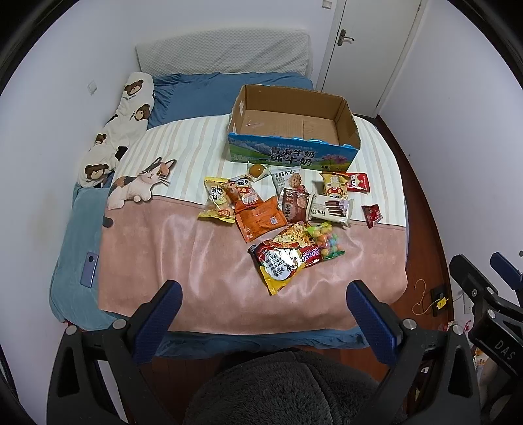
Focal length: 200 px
> If one sentence says the small red packet at x=373, y=216 is not left of centre and another says the small red packet at x=373, y=216 is not right of centre, which sentence is correct, the second or the first?
the first
> Sweeping sideways from the photo's centre, which direction gets you to the edge without ever passing the small red packet at x=373, y=216, right or left?
left
